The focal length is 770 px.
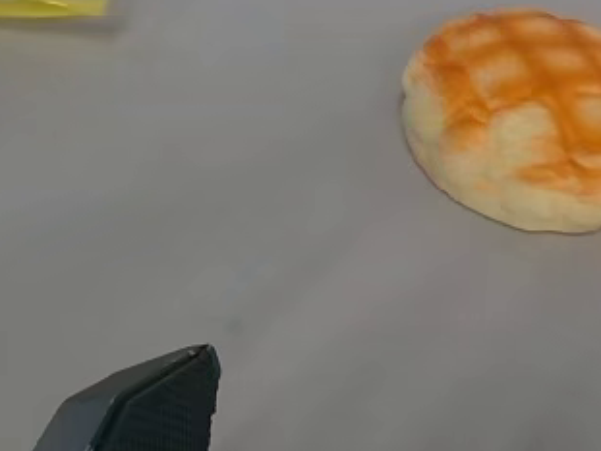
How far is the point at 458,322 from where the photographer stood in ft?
0.643

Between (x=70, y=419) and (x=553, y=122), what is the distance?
0.180 m

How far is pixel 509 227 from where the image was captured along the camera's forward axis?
223 millimetres

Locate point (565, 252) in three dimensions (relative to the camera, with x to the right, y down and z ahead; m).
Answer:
(0.078, 0.008, 0.218)

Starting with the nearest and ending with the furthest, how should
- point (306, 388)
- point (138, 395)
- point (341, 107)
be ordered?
point (138, 395), point (306, 388), point (341, 107)

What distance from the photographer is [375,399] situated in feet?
0.578

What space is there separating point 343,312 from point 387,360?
0.058 feet

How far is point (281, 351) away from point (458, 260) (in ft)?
0.198

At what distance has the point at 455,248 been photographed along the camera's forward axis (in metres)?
0.215

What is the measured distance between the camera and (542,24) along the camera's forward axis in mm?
248

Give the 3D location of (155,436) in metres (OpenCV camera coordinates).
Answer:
(-0.015, 0.023, 0.083)

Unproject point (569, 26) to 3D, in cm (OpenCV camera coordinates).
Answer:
(9.0, -6.7, 25.3)

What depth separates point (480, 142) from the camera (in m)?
0.222

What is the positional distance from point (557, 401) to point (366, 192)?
8.3cm

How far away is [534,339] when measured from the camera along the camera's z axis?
0.193m

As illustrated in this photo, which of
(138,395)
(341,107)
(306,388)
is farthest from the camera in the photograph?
(341,107)

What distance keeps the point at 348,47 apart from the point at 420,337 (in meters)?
0.125

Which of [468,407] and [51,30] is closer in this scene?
[468,407]

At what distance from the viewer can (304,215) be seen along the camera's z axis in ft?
0.713

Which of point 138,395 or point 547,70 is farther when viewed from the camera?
point 547,70

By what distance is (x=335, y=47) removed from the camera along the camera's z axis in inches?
10.82

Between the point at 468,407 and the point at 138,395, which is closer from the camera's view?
the point at 138,395

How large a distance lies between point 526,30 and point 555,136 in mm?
45
